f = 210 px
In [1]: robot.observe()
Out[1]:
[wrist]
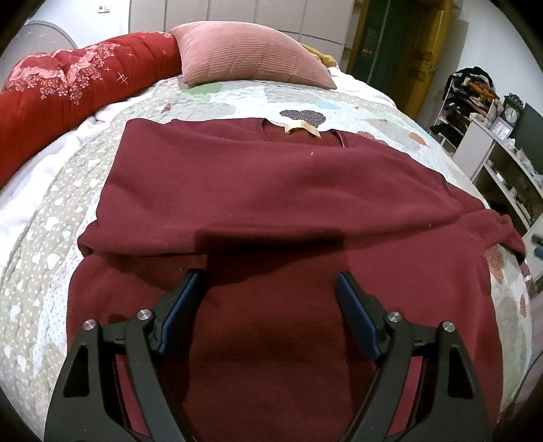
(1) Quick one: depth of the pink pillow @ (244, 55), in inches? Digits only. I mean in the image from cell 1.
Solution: 12.9
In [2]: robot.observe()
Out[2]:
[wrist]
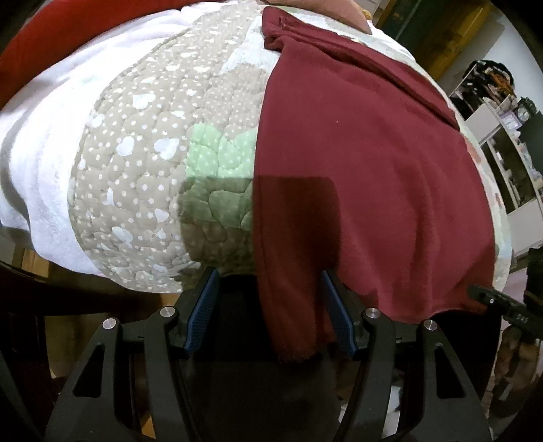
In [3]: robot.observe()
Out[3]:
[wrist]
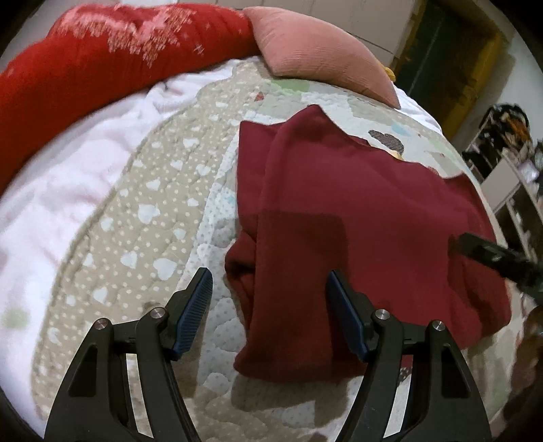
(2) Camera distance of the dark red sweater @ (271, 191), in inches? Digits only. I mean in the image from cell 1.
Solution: 5.4
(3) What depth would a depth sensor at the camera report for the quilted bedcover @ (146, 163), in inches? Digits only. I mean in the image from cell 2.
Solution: 4.5
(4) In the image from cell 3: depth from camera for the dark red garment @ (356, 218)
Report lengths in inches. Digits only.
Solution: 5.7
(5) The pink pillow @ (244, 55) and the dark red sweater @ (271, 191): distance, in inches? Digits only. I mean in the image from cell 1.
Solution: 15.0
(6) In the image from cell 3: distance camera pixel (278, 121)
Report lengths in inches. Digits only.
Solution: 9.8
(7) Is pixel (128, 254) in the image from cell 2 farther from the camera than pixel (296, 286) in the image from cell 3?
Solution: Yes
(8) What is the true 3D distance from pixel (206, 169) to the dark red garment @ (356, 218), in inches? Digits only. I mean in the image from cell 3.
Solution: 5.1
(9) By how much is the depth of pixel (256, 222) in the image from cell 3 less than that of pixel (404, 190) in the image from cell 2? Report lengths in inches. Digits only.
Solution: 0.8
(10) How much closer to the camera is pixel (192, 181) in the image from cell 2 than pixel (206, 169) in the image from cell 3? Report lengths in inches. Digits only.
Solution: 1.9
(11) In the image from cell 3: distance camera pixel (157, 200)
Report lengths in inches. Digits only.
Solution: 5.6
